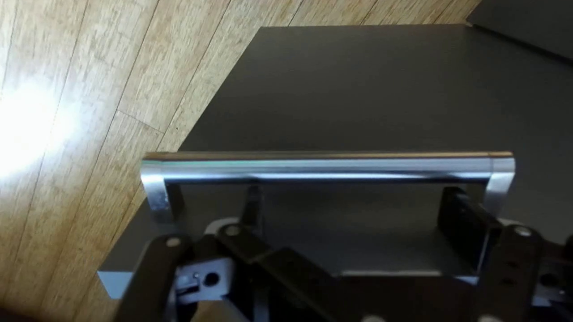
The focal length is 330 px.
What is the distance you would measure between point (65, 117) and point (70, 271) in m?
0.71

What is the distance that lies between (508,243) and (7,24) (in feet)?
3.55

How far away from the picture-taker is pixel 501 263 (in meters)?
0.09

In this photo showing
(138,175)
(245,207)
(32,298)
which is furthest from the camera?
(32,298)

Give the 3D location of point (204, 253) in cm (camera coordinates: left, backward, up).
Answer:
(2.9, -11.1, -3.1)

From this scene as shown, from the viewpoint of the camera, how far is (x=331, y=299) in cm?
7.5

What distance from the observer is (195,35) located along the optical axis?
2.610ft

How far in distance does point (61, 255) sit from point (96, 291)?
8.95 inches

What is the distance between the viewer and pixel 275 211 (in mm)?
166

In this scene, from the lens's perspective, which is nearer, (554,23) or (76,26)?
(554,23)

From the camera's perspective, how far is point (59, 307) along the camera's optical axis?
1.43 metres

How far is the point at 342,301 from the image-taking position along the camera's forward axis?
0.241 feet

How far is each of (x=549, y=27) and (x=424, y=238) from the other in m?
0.44

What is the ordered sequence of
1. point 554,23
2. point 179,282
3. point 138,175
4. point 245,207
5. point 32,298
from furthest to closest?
point 32,298 > point 138,175 > point 554,23 > point 245,207 > point 179,282

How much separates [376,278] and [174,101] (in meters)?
0.89

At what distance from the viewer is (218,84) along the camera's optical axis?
86.1 cm

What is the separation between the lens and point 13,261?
1272mm

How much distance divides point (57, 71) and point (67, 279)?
90.4cm

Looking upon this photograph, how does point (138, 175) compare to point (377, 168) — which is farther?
point (138, 175)

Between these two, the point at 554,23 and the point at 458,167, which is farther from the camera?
the point at 554,23

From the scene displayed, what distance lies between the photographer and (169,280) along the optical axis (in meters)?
0.09

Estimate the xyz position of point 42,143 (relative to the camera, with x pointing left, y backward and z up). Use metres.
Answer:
(0.732, -0.977, 0.056)

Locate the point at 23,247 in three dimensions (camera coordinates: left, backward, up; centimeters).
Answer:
(99.4, -123.1, -32.2)
